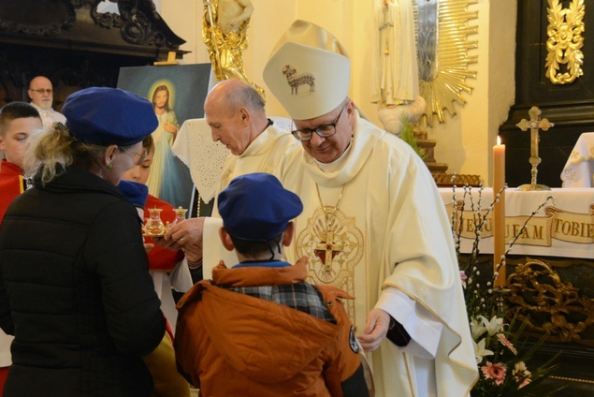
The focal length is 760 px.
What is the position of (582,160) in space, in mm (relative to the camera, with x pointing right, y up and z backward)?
(2313, 307, -6205)

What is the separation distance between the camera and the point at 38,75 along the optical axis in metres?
8.42

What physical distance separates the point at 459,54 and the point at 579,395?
21.5 ft

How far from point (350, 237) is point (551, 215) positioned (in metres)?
2.60

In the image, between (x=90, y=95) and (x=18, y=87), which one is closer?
(x=90, y=95)

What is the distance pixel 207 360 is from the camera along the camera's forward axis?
177cm

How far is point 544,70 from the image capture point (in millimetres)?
9805

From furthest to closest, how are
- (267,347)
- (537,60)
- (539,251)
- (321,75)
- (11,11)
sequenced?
(537,60) > (11,11) > (539,251) > (321,75) > (267,347)

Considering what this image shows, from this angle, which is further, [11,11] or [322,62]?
[11,11]

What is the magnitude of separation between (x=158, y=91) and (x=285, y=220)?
4835mm

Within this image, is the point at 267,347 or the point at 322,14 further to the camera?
the point at 322,14

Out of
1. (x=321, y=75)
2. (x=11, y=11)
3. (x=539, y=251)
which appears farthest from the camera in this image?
(x=11, y=11)

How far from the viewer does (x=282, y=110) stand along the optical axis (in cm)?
1113

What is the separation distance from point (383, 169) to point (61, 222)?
3.61 feet

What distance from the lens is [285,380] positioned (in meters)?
1.72

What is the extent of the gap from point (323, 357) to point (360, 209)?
891 millimetres

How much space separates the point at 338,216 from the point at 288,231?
2.65ft

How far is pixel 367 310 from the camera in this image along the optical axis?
8.24 feet

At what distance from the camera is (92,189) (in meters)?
1.86

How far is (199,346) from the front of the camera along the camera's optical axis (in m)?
1.79

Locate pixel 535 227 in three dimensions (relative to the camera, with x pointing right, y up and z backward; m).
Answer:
(1.50, -0.18, -4.80)

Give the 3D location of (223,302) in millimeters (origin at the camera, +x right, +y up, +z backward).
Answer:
(-168, -237, -1739)

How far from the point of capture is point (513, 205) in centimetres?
487
